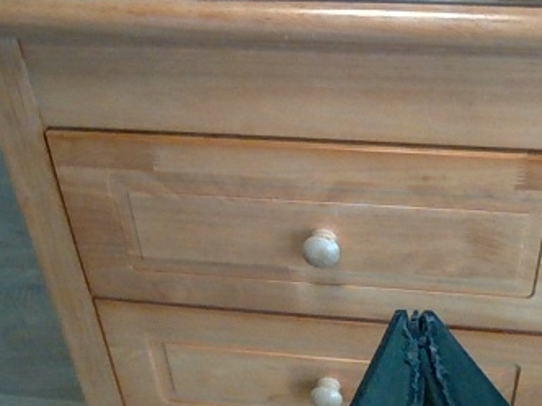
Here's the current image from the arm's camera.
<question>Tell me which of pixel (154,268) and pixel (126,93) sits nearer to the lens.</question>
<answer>pixel (126,93)</answer>
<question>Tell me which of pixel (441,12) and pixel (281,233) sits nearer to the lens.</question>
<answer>pixel (441,12)</answer>
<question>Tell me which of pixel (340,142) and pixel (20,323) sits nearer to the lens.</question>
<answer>pixel (340,142)</answer>
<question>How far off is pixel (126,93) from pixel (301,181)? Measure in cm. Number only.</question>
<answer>12.4</answer>
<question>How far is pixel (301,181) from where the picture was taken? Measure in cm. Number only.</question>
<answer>42.5</answer>
